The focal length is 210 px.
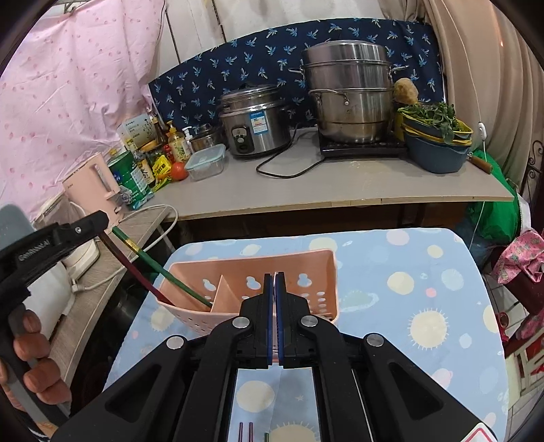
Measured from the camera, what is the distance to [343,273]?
33.6 cm

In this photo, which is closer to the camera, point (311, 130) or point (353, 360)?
point (353, 360)

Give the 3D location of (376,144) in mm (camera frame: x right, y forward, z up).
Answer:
(315, 551, 256)

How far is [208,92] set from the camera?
84.9 cm

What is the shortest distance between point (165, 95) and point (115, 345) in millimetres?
1164

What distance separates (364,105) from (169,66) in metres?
1.072

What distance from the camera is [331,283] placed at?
20.7 cm

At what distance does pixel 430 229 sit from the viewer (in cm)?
35.4

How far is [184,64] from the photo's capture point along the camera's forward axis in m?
0.730

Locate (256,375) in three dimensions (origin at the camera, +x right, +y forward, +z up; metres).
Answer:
(-0.024, 0.237, -0.201)

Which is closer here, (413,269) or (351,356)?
(351,356)

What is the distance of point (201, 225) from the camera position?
71.2 centimetres

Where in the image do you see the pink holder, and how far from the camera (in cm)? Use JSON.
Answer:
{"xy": [299, 272], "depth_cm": 21.7}

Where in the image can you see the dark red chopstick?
[135, 270]

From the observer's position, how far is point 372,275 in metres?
0.316

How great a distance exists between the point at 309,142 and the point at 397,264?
623 mm

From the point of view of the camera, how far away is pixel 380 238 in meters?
0.374

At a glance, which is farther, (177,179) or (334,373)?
(177,179)

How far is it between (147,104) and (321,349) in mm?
1309
